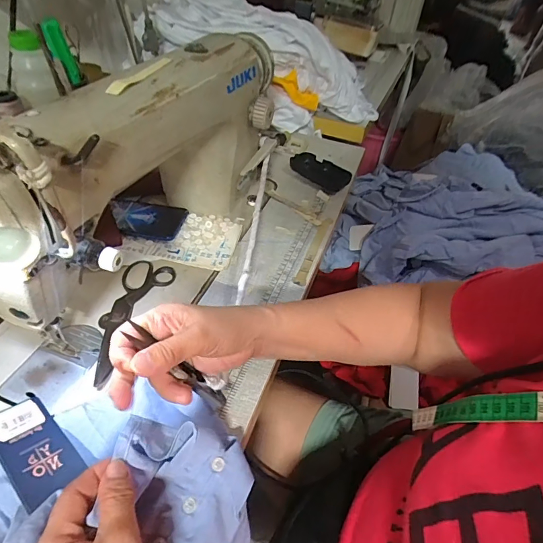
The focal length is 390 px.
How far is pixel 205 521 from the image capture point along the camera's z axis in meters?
0.285

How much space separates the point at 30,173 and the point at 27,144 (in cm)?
1.7

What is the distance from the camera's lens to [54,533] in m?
0.227

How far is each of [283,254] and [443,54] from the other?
1891 mm

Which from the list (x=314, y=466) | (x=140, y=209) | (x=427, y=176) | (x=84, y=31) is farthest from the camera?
(x=427, y=176)

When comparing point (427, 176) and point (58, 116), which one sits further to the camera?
point (427, 176)

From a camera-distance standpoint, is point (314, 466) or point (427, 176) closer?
point (314, 466)

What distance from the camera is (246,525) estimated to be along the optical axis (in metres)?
0.310

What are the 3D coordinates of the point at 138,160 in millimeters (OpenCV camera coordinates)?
(-124, -103, 357)

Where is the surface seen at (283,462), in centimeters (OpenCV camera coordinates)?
(1.6, 25.7, 52.1)

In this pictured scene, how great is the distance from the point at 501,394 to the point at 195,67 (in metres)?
0.422

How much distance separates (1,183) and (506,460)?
14.19 inches

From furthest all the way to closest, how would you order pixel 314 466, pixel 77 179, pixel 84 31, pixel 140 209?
1. pixel 84 31
2. pixel 140 209
3. pixel 314 466
4. pixel 77 179

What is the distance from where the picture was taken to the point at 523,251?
0.648 m

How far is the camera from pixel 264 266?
20.16 inches

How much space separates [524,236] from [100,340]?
0.678m

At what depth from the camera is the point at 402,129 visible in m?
1.999

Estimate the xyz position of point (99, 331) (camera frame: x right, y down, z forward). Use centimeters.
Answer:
(-18.6, 6.5, 41.8)

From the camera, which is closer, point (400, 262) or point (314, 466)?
point (314, 466)

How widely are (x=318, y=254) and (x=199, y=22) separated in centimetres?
53.3

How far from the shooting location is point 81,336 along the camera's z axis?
0.412 meters

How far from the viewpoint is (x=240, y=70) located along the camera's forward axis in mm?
495

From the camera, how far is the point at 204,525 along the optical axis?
283 millimetres
